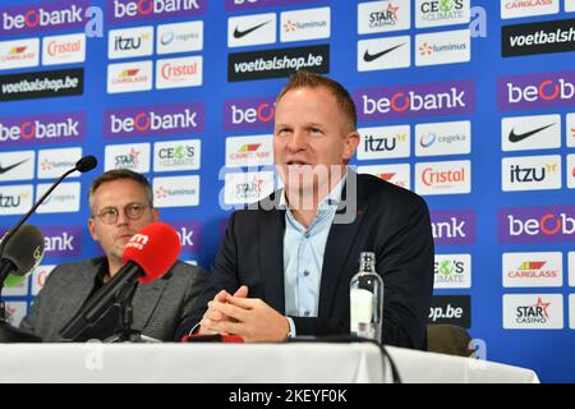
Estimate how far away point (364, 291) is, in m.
2.074
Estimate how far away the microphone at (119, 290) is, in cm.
186.1
